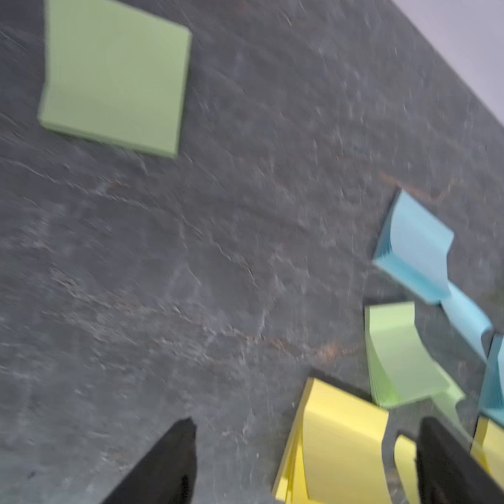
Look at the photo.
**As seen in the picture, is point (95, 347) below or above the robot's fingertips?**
above

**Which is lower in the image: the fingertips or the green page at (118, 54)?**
the fingertips

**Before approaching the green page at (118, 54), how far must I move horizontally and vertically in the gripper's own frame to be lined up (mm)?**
116 left; 103 up

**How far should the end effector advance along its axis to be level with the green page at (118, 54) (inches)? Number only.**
7.0

